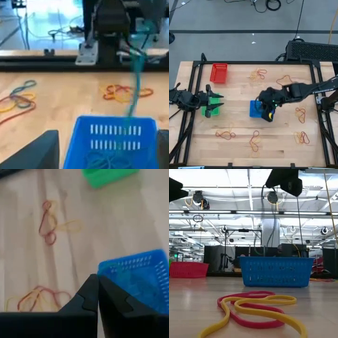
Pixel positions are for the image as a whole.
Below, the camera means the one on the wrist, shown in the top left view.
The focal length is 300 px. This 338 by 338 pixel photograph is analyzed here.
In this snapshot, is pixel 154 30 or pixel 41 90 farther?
pixel 41 90

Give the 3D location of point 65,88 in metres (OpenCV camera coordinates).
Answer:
(-0.043, 0.009, 0.667)

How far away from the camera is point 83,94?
63.5 cm

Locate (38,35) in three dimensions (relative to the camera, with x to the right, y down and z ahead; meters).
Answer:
(-0.556, -0.584, 3.614)

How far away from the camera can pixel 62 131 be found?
20.03 inches

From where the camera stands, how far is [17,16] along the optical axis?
4.954m

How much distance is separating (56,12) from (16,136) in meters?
4.381

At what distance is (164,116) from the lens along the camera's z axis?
0.539 metres

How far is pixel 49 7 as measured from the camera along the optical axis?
505.2cm

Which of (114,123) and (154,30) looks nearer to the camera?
(154,30)

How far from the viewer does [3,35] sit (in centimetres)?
416.7

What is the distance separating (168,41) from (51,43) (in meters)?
1.339

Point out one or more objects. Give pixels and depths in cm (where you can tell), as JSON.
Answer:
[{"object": "blue basket", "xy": [113, 168], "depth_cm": 41.0}, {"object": "blue-green rubber band", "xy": [137, 48]}]

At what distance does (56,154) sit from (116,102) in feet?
1.669

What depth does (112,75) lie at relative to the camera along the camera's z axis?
2.365ft

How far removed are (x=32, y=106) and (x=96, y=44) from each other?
12.73 inches

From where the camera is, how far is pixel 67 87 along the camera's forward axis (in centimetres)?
67.2

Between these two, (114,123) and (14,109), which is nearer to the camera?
(114,123)
